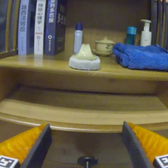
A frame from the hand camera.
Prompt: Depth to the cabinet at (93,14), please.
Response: Approximately 58.9 centimetres.

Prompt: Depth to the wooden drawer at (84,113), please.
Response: Approximately 36.4 centimetres.

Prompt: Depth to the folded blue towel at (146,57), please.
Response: Approximately 35.1 centimetres.

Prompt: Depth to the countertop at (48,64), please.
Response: Approximately 36.1 centimetres.

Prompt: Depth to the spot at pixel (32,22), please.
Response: Approximately 47.1 centimetres.

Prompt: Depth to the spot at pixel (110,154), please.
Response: Approximately 15.6 centimetres.

